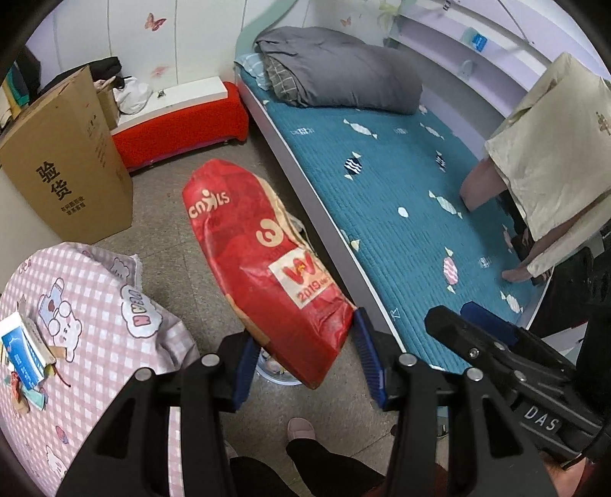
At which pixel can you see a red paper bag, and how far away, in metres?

<266, 260>, 0.107 metres

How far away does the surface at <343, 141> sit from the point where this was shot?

0.871 metres

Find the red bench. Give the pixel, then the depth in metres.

<179, 125>, 0.987 metres

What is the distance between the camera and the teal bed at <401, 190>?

0.798 metres

